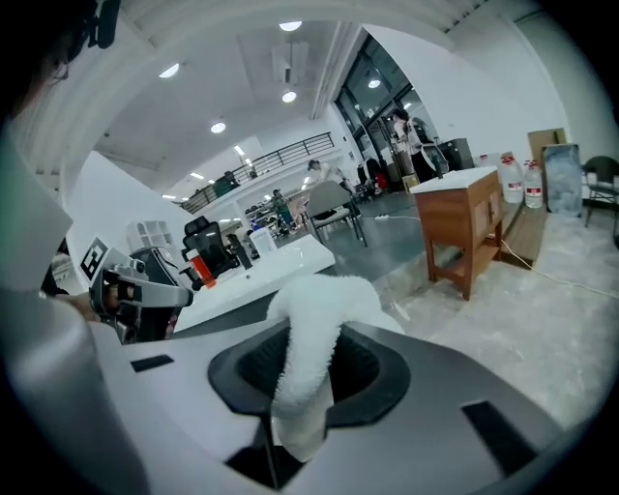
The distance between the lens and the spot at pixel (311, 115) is 5.30 m.
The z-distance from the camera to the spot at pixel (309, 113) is 5.28 m.
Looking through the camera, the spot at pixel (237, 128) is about 4.40 m away.
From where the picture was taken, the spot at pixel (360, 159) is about 5.07 m away.
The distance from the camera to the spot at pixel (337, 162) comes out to 5.99 m.
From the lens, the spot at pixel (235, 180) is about 5.41 m away.
